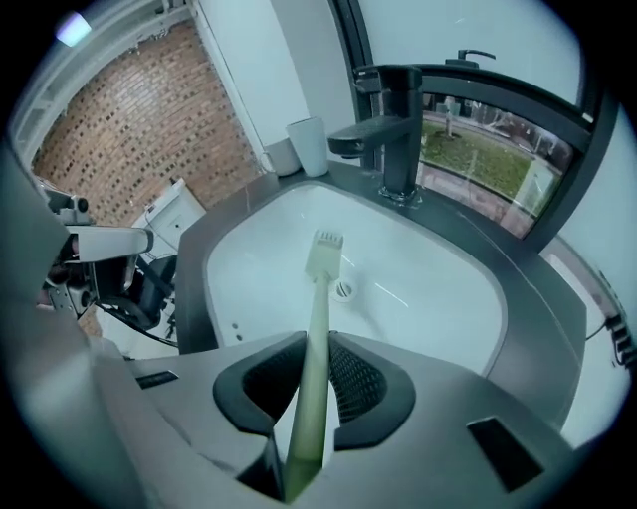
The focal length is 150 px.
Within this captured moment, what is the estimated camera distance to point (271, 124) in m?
1.27

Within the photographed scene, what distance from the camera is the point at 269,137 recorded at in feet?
5.12

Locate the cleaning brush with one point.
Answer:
[320, 262]

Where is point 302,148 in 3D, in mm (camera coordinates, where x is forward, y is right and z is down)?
(443, -51, -364)

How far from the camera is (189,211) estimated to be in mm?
1917

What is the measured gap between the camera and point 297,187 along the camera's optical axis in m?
0.52

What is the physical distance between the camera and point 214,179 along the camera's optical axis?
250.0 centimetres

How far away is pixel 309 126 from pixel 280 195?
0.821 ft

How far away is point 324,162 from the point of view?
49.7 centimetres

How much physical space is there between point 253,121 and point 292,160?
203.6 centimetres

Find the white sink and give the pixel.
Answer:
(449, 298)

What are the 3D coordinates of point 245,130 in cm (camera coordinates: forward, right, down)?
(221.0, -136.9, -240.1)

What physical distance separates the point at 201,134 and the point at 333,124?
2710 mm

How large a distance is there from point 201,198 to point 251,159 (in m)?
1.32

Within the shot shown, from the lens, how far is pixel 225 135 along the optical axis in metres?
2.15

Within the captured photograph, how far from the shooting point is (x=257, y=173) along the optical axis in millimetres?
3000

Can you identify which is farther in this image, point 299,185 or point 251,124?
point 251,124
